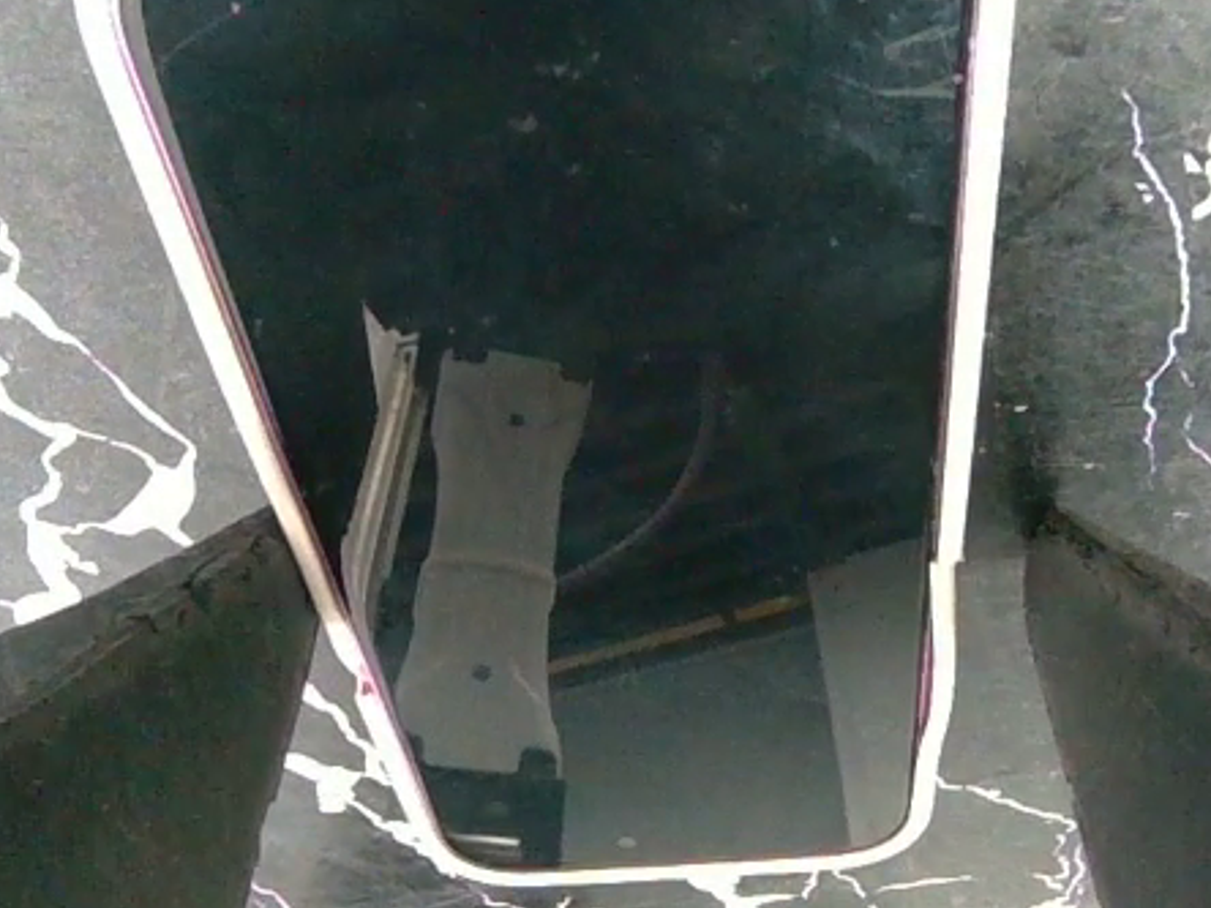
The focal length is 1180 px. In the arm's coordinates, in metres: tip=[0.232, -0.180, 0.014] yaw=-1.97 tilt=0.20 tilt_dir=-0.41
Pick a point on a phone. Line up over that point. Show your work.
Phone: at (552, 53)
Going straight down, the gripper lands at: (669, 519)
Offset right in the image: about -0.010 m
Offset up in the image: about 0.066 m
Image right, in the arm's axes = (cos(yaw), sin(yaw)) = (cos(-1.97), sin(-1.97)) = (-0.389, -0.921)
Image up, in the arm's axes = (-sin(yaw), cos(yaw)) = (0.921, -0.389)
Move = offset right * image right + offset up * image up = -0.010 * (-0.389, -0.921) + 0.066 * (0.921, -0.389) = (0.065, -0.016) m
Goal = tip + move = (0.232, -0.180) + (0.065, -0.016) = (0.297, -0.196) m
Length of the move = sqrt(0.065^2 + (-0.016)^2) = 0.067 m
Lined up before the move (within 0.02 m)? 0.067 >= 0.02, so no
